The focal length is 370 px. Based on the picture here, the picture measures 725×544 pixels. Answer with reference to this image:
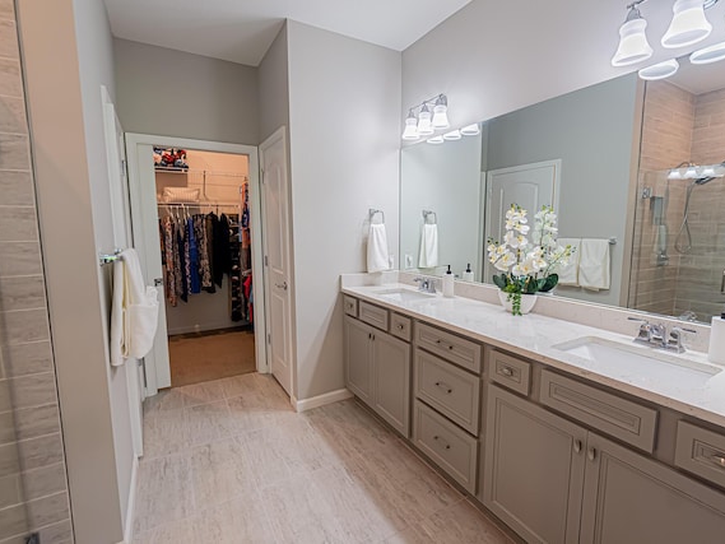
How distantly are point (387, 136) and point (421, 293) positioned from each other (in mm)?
1277

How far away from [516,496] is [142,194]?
3153 millimetres

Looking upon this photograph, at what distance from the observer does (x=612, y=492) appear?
1177 millimetres

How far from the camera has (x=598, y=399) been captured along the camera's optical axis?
1198 millimetres

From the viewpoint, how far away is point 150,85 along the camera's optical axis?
2.83 meters

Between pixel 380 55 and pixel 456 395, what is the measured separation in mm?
2521

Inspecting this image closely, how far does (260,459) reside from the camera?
2.23 metres

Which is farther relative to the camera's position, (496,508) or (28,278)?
(496,508)

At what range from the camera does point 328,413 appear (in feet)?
9.05

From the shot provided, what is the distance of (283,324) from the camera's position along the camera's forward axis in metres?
2.99

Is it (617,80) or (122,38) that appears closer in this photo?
(617,80)

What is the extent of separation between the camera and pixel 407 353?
2159 mm

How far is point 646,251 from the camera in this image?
5.16 ft

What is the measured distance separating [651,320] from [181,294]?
4548mm

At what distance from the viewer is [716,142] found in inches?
53.5

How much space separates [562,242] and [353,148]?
162 centimetres

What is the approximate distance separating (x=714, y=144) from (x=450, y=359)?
1352 mm

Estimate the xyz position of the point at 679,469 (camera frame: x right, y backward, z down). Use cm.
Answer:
(89, -102, 56)

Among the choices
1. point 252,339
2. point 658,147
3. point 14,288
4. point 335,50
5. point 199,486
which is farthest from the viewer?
point 252,339

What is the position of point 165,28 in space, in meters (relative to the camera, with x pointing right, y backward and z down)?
(-1.38, -2.57, -1.71)

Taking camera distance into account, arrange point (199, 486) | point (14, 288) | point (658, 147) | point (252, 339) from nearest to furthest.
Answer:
point (14, 288) → point (658, 147) → point (199, 486) → point (252, 339)

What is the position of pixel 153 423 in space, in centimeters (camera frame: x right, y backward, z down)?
(-150, -263, 109)

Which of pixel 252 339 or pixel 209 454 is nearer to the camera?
pixel 209 454
